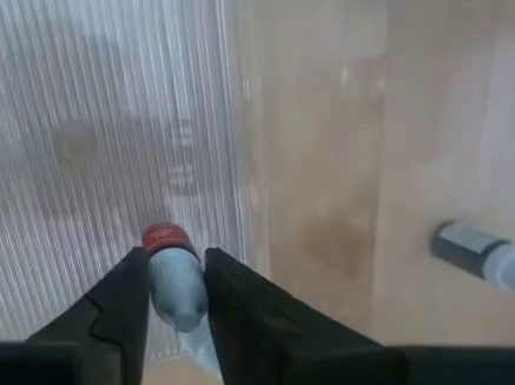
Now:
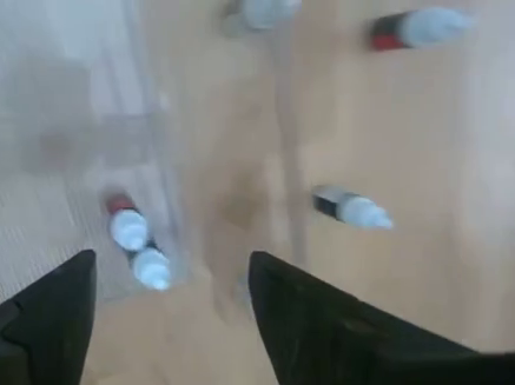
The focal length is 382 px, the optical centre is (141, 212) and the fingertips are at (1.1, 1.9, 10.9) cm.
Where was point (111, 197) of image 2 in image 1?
[152, 228]
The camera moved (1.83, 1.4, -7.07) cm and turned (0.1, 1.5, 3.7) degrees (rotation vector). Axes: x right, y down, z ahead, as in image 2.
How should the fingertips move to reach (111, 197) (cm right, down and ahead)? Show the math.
In image 1: (152, 228)
Lens distortion: small
Corrected for the turn = (152, 228) rotated by (-0.1, -1.5, -3.7) degrees = (143, 228)
Disparity in x = 143 − 111 = 32 px
Pixels from centre = 143 − 141 = 2 px
Depth = (focal length × move right − pixels from centre × move ahead) / disparity = (382 × 1.83 − 2 × (-7.07)) / 32 = (699.06 − (-14.14)) / 32 = 713.2 / 32 = 22.3 cm
Right of the camera = (x − centre x) × depth / focal length = (111 − 141) × 22.3 / 382 = -1.8 cm
Down from the camera = (y − centre y) × depth / focal length = (197 − 212) × 22.3 / 382 = -0.9 cm
From the fingertips = (right, down, depth) − fingertips = (-1.8, -0.9, 22.3) − (1.1, 1.9, 10.9) = (-2.9, -2.8, 11.4) cm
Would the fingertips close on that exact spot? no
